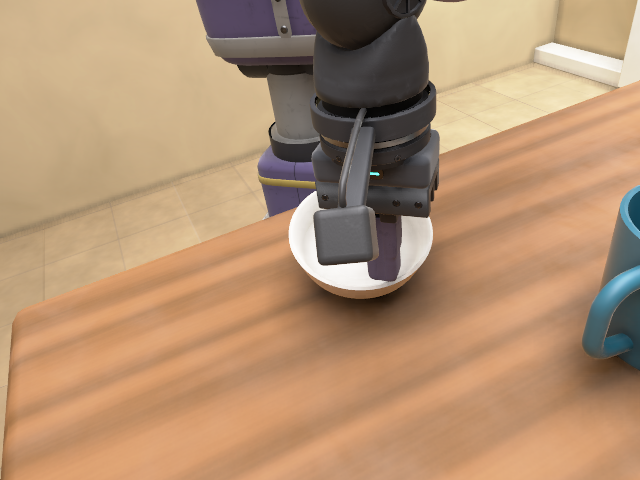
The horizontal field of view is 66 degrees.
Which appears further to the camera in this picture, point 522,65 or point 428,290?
point 522,65

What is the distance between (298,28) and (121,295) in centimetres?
36.7

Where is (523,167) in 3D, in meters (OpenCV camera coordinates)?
(0.208, -0.074, 0.505)

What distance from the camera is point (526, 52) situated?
2.950 meters

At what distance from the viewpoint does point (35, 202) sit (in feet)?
7.174

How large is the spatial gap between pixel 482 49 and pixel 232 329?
2.859 metres

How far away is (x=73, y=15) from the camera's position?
6.229 ft

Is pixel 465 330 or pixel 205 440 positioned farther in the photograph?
pixel 465 330

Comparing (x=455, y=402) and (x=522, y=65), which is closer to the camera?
(x=455, y=402)

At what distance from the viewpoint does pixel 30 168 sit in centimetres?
210.8

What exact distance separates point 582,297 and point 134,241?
1.931 meters

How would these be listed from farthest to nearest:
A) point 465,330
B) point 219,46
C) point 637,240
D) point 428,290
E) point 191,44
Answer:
point 191,44, point 219,46, point 428,290, point 465,330, point 637,240

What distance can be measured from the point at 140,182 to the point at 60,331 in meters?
2.074

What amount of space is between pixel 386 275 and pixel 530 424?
4.92 inches

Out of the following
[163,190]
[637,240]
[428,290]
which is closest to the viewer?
[637,240]

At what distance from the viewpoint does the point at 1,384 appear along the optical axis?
4.946 ft

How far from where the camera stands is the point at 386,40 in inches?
8.96

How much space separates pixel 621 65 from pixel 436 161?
2.865m

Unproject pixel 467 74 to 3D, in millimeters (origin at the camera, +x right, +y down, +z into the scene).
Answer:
(850, -954, 2846)

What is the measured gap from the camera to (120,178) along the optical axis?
2.294 m

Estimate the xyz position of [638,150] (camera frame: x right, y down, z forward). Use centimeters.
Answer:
(32.3, -9.1, 50.2)

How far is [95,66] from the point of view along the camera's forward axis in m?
2.018

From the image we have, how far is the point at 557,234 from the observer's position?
415 mm
